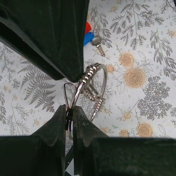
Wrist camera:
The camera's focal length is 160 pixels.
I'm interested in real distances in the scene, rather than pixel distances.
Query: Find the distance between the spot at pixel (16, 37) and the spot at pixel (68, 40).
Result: 0.046 m
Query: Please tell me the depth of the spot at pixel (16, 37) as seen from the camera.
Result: 0.125 m
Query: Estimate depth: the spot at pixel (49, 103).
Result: 0.367 m
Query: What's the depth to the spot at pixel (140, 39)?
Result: 0.337 m
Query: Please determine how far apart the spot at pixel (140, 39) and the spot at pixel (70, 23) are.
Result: 0.259 m
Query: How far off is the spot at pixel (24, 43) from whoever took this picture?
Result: 0.130 m
